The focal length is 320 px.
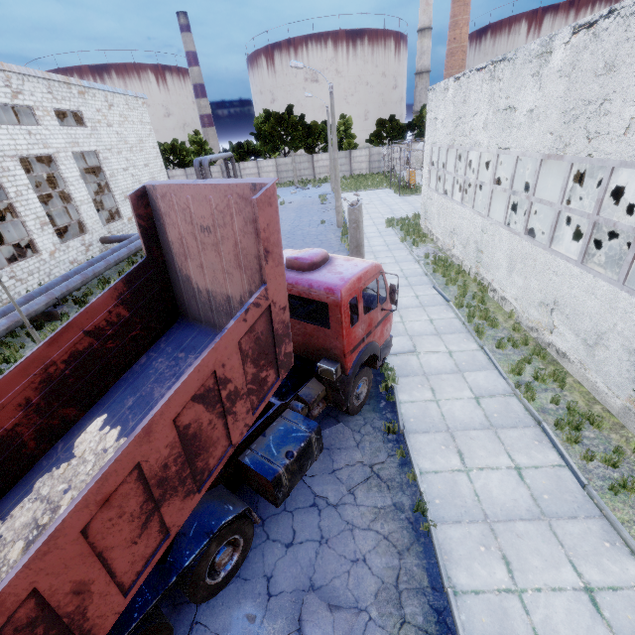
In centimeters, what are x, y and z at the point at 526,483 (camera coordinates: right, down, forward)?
(409, 326, 622)

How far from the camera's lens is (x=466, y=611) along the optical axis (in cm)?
469

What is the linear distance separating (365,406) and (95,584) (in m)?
6.28

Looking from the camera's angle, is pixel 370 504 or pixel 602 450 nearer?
pixel 370 504

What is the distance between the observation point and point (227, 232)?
466 cm

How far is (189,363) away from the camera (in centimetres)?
559

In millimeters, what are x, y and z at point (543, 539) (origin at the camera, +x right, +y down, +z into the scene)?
(3830, 3762, 5387)

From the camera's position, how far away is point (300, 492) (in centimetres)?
651

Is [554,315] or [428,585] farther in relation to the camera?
[554,315]

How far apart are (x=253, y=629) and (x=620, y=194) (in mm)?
19123

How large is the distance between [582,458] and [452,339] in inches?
183

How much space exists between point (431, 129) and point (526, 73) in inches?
369

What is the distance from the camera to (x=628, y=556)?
507 cm

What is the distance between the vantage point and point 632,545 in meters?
5.09

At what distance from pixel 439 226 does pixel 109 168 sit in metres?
25.7

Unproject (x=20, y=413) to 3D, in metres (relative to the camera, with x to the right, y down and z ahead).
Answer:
(-4.47, 1.44, 4.77)

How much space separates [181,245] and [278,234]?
7.79 feet

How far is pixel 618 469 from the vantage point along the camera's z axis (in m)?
6.27

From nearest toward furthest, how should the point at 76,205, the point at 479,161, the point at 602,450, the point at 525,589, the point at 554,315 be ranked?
the point at 525,589, the point at 602,450, the point at 554,315, the point at 479,161, the point at 76,205

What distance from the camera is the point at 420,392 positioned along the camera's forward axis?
28.2ft

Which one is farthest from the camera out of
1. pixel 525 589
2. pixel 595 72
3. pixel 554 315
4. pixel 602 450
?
pixel 554 315

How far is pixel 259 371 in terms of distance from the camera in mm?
4426

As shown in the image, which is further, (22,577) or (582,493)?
(582,493)
